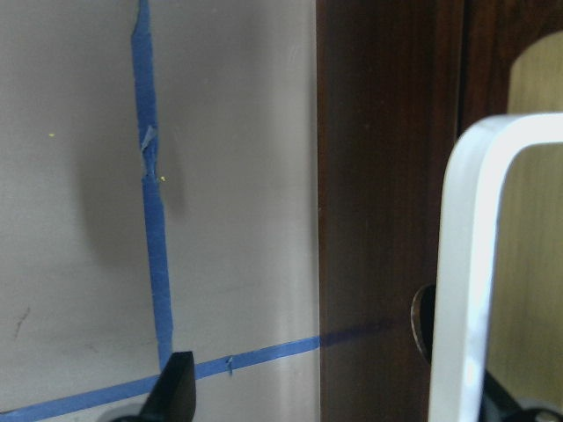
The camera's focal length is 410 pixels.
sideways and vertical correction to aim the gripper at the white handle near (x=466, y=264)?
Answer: Right 3.6 centimeters and up 4.9 centimeters
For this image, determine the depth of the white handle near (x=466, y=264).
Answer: Approx. 10.8 centimeters
